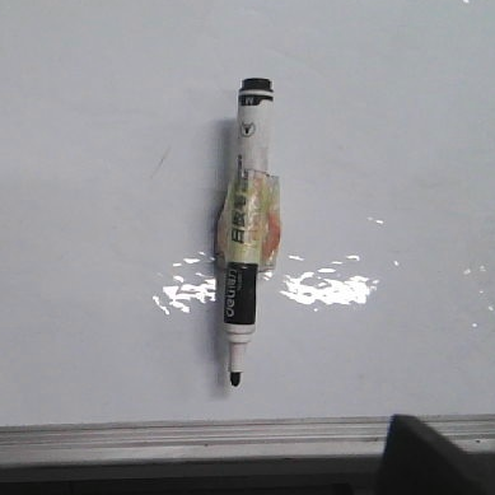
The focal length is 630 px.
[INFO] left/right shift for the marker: Right: 41 millimetres
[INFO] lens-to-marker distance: 270 millimetres
